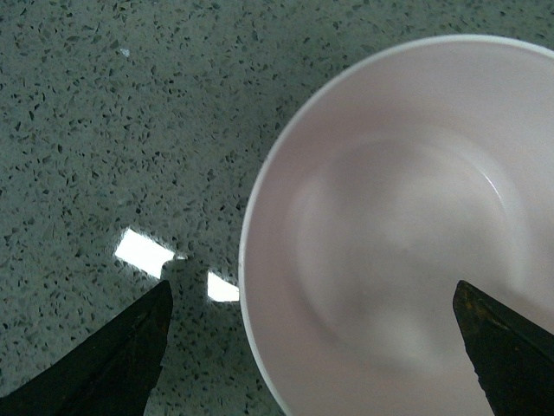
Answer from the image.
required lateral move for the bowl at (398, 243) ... right
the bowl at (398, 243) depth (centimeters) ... 13.1
